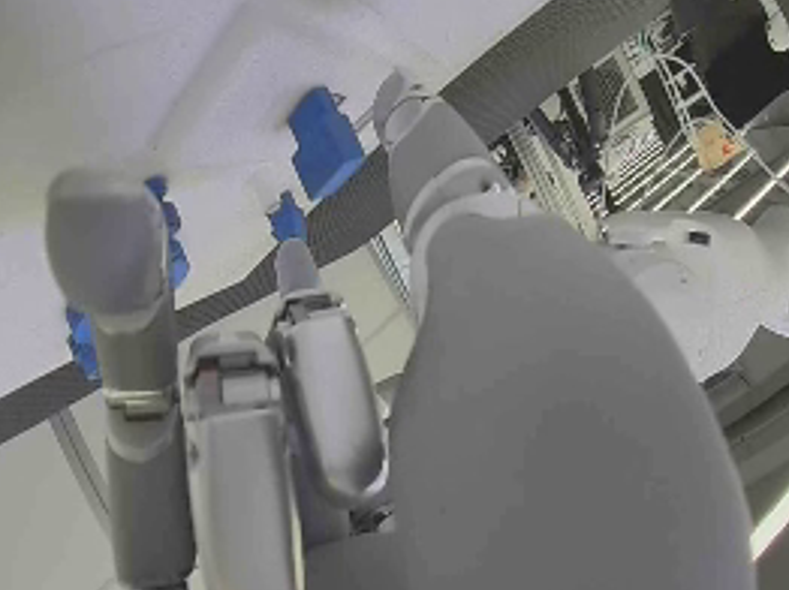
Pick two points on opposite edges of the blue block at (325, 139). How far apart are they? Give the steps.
Actual size ≈ 2.0 cm
Edge pixels: (297, 154), (351, 127)
Size in the image = √((351 - 297)² + (154 - 127)²) = 60 px
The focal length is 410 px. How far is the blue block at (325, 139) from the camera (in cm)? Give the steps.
Distance from the camera = focal length × actual size / size in the image = 410 × 2.0 / 60 = 13.7 cm
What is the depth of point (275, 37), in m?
0.098
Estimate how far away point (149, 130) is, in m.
0.095
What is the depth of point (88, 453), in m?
0.870
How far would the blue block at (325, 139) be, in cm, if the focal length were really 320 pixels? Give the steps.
Distance from the camera = focal length × actual size / size in the image = 320 × 2.0 / 60 = 10.7 cm
